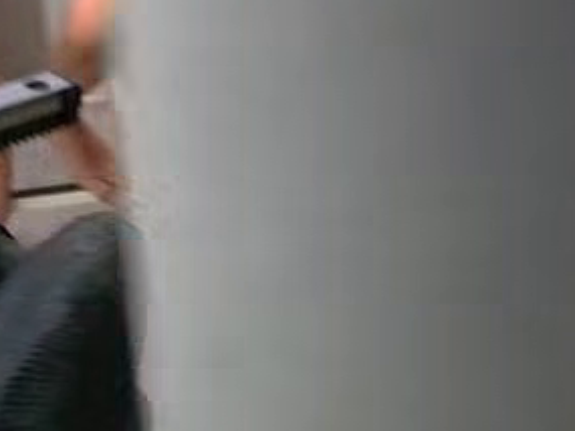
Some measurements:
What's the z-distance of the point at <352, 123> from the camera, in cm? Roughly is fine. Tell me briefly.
It's 5 cm away.
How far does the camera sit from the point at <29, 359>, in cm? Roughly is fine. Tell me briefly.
7 cm or so.
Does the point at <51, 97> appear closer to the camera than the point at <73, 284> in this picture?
no
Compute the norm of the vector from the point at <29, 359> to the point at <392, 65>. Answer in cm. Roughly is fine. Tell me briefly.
Around 4 cm.
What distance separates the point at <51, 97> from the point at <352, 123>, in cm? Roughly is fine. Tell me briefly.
Just about 16 cm.
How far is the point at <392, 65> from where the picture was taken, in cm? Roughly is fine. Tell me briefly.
The camera is 5 cm from the point at <392, 65>.
